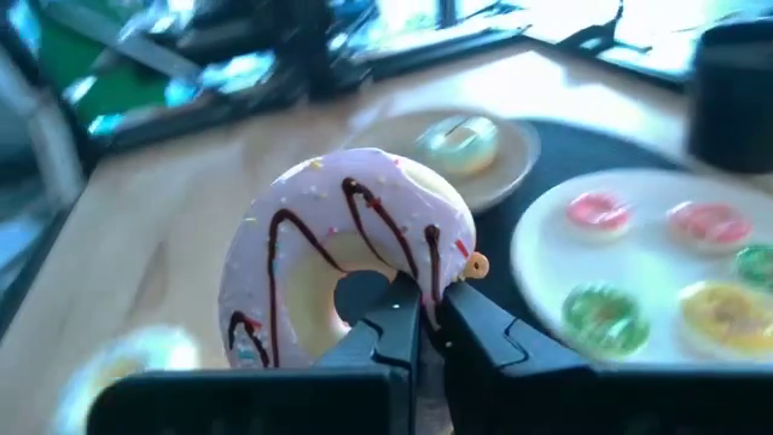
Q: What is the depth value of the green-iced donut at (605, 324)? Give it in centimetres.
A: 22.9 cm
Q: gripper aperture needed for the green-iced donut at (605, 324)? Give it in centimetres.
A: 4.5 cm
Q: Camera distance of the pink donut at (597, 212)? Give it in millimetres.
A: 304 mm
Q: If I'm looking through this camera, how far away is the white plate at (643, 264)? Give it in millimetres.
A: 281 mm
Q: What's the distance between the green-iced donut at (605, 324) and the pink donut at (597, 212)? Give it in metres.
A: 0.107 m
